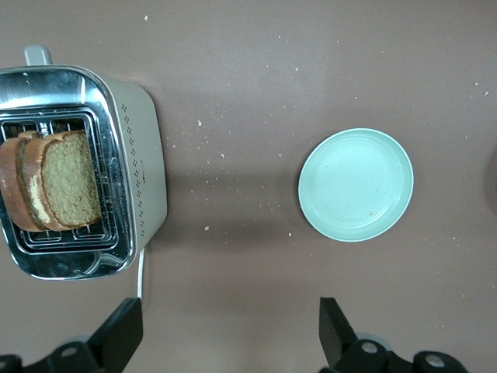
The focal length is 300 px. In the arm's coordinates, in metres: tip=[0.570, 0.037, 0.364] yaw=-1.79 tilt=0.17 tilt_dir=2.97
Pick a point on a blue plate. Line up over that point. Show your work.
Blue plate: at (356, 183)
Where the gripper would land: (242, 171)
Error right in the image: about 0.199 m
Error up in the image: about -0.025 m
Image right, in the arm's axes = (cos(yaw), sin(yaw)) = (cos(-1.79), sin(-1.79)) = (-0.217, -0.976)
Image up, in the arm's axes = (-sin(yaw), cos(yaw)) = (0.976, -0.217)
Move = error right * image right + error up * image up = 0.199 * (-0.217, -0.976) + (-0.025) * (0.976, -0.217) = (-0.068, -0.189) m
Target = tip + move = (0.570, 0.037) + (-0.068, -0.189) = (0.502, -0.152) m
Length of the move = sqrt((-0.068)^2 + (-0.189)^2) = 0.201 m
Lined up to begin with (within 0.02 m)? 0.201 >= 0.02, so no
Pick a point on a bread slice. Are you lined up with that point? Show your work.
Bread slice: at (59, 175)
Where the gripper would land: (242, 171)
Error right in the image: about -0.186 m
Error up in the image: about 0.043 m
Image right, in the arm's axes = (cos(yaw), sin(yaw)) = (cos(-1.79), sin(-1.79)) = (-0.217, -0.976)
Image up, in the arm's axes = (-sin(yaw), cos(yaw)) = (0.976, -0.217)
Move = error right * image right + error up * image up = -0.186 * (-0.217, -0.976) + 0.043 * (0.976, -0.217) = (0.082, 0.172) m
Target = tip + move = (0.570, 0.037) + (0.082, 0.172) = (0.652, 0.209) m
Length of the move = sqrt(0.082^2 + 0.172^2) = 0.191 m
Lined up (within 0.02 m)? 0.191 >= 0.02, so no
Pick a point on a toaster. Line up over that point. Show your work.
Toaster: at (49, 99)
Where the gripper would land: (242, 171)
Error right in the image: about -0.199 m
Error up in the image: about 0.119 m
Image right, in the arm's axes = (cos(yaw), sin(yaw)) = (cos(-1.79), sin(-1.79)) = (-0.217, -0.976)
Image up, in the arm's axes = (-sin(yaw), cos(yaw)) = (0.976, -0.217)
Move = error right * image right + error up * image up = -0.199 * (-0.217, -0.976) + 0.119 * (0.976, -0.217) = (0.159, 0.168) m
Target = tip + move = (0.570, 0.037) + (0.159, 0.168) = (0.729, 0.205) m
Length of the move = sqrt(0.159^2 + 0.168^2) = 0.231 m
Lined up to begin with (within 0.02 m)? 0.231 >= 0.02, so no
